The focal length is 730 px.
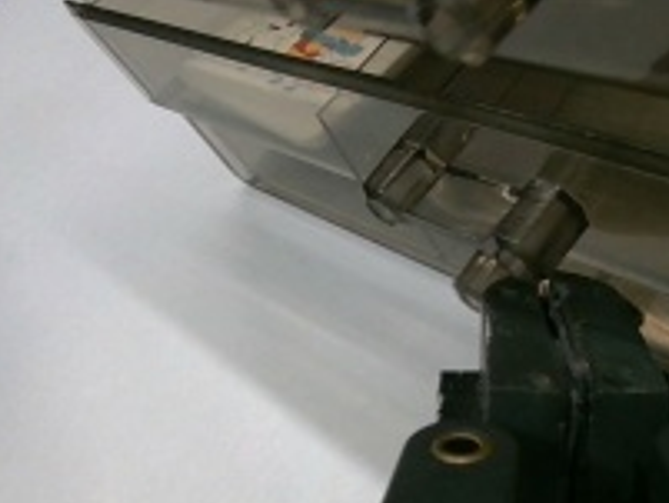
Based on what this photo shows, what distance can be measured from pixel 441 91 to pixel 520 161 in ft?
0.041

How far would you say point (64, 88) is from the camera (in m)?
0.322

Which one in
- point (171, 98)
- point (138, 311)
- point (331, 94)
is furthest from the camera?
point (138, 311)

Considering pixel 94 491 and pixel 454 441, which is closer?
pixel 454 441

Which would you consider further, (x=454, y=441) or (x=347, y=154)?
(x=347, y=154)

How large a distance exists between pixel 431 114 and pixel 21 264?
0.654 feet

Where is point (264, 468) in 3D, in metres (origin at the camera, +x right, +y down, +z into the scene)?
(-0.014, 0.047, 0.160)

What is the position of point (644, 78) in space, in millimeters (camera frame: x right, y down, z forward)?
(27, -16, 61)

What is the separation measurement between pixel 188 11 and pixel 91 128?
0.174 metres

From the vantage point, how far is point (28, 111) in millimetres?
324

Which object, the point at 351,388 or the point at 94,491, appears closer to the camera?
the point at 351,388

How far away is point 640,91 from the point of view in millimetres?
63

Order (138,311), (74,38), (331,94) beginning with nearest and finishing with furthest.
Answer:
1. (331,94)
2. (138,311)
3. (74,38)

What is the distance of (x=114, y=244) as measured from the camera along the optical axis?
0.782ft

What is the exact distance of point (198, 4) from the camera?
121 mm

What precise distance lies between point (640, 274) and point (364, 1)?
47mm

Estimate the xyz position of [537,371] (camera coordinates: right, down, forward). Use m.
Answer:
(0.021, 0.013, 0.074)

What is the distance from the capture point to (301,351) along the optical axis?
0.572 feet

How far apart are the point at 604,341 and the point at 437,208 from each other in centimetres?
3.8

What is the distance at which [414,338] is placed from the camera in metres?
0.160

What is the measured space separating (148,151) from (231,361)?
10.6 cm

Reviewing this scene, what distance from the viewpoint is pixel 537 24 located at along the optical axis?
0.066 metres

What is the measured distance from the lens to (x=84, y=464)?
0.617ft
